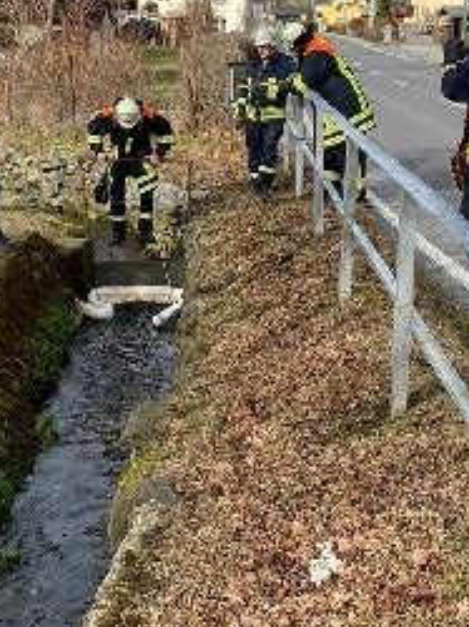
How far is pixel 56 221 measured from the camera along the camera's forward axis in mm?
11770

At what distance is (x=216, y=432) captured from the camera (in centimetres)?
548

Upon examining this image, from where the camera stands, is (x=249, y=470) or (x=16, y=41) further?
(x=16, y=41)

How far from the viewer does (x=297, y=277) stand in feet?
26.0

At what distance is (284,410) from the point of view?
18.1 ft

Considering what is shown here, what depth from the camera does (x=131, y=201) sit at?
1375cm

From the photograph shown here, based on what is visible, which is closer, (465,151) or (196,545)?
(196,545)

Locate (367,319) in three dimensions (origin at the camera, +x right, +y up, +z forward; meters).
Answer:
(0.72, -0.03, 6.48)

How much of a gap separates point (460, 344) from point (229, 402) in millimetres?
1208

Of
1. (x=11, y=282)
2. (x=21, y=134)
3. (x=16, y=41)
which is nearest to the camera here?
(x=11, y=282)

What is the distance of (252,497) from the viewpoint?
4.67 m

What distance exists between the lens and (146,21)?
4459 cm

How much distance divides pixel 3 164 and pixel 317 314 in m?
8.98

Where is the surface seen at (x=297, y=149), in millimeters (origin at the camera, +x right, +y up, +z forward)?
(559, 1472, 10506)

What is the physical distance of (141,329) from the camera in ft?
33.2

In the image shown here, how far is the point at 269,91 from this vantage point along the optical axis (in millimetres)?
10940

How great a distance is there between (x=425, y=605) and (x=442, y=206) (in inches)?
54.7

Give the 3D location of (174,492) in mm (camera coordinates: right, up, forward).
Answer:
(-252, -743, 4945)

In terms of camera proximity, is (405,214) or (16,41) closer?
(405,214)

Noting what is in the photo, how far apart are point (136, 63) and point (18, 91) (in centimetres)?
225

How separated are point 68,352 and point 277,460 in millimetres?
4820

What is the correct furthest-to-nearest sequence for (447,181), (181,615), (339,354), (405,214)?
(447,181), (339,354), (405,214), (181,615)

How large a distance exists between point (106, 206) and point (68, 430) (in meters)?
5.83
